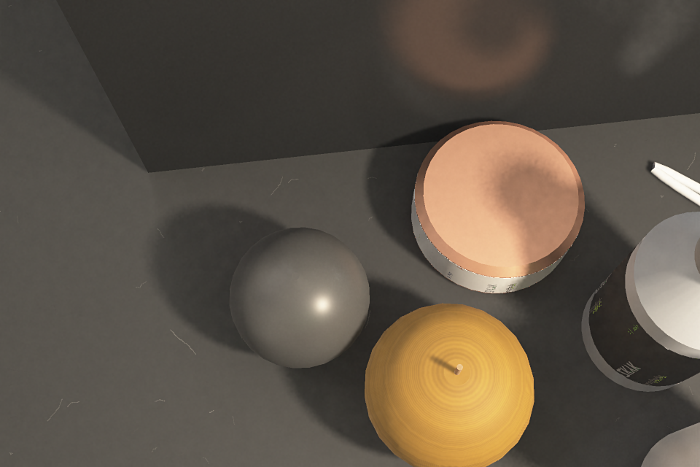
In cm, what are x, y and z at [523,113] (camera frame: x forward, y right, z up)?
(45.8, 9.2, 6.4)

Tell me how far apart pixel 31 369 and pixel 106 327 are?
0.042m

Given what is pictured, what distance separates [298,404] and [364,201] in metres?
0.113

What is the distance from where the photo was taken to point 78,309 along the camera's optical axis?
44.4cm

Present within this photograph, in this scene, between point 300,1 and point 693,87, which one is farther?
point 693,87

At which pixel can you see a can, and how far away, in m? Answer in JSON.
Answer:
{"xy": [496, 206], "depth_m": 0.425}

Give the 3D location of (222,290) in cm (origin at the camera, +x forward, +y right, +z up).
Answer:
(44.7, -6.6, -3.0)

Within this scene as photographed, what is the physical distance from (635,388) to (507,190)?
0.381 feet

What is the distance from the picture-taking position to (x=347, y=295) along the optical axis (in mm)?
387

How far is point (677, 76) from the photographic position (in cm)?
44.0

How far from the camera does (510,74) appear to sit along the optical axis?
0.417 m

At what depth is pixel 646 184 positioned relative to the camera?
18.40 inches

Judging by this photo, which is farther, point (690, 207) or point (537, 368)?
point (690, 207)

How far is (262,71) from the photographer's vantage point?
38.9 cm

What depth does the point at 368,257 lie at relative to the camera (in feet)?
1.487

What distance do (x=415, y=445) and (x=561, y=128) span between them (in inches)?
8.15

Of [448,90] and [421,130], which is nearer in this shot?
[448,90]

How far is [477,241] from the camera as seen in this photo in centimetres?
41.9
